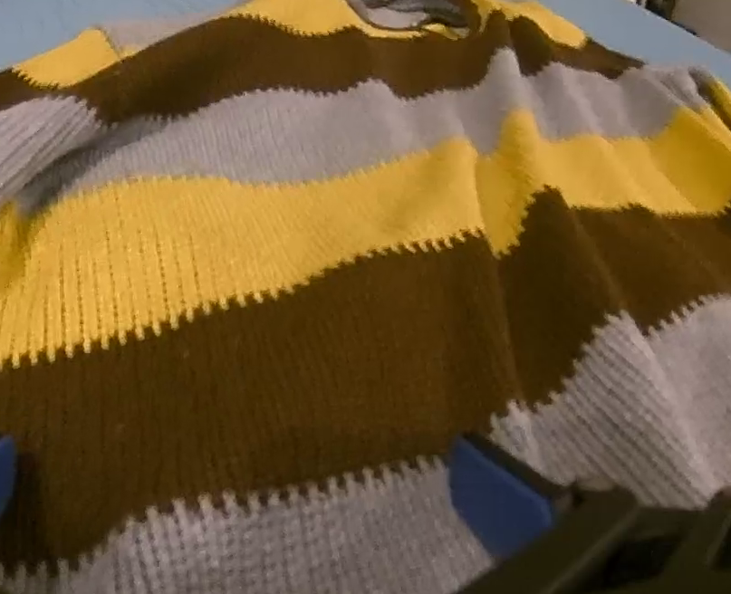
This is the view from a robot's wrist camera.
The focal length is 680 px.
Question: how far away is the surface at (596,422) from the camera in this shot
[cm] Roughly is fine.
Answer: 17 cm

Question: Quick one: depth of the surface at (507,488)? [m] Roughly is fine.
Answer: 0.12 m

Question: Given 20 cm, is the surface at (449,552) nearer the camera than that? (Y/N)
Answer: Y

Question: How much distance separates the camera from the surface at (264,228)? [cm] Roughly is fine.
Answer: 21 cm

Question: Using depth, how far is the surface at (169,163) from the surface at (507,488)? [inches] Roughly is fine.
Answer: 6 in

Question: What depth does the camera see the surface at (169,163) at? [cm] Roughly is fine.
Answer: 22 cm

